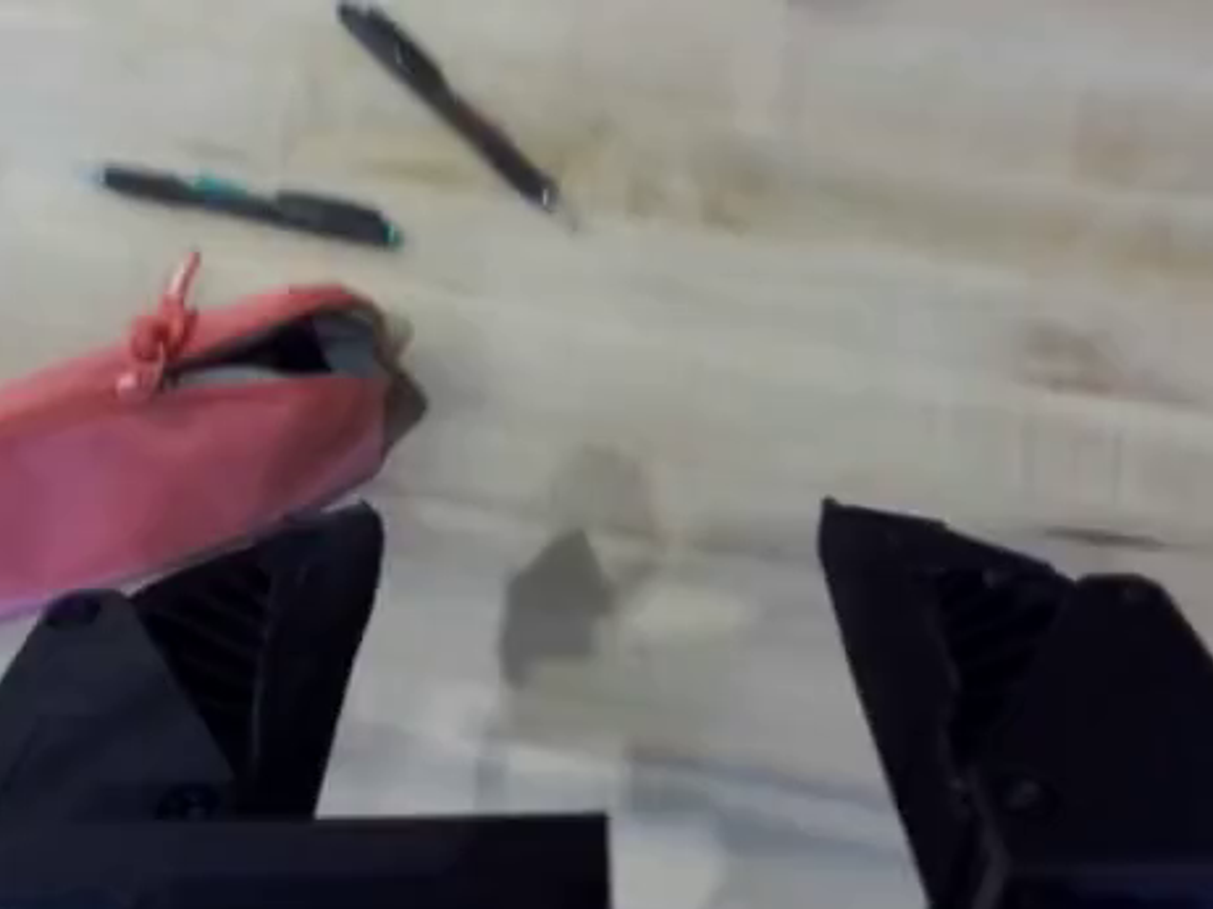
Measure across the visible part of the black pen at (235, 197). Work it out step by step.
Actual size ≈ 13.3 cm
Endpoints: (101, 171), (397, 230)
Size in the image = √((397 − 101)² + (230 − 171)²) = 302 px
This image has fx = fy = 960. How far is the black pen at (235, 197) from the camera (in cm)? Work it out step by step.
Depth = focal length × actual size ÷ size in the image = 960 × 13.3 ÷ 302 = 42.3 cm
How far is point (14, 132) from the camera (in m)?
0.427
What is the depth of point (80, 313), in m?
0.415
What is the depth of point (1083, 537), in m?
0.383
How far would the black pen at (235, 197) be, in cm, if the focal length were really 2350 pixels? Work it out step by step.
Depth = focal length × actual size ÷ size in the image = 2350 × 13.3 ÷ 302 = 103.5 cm
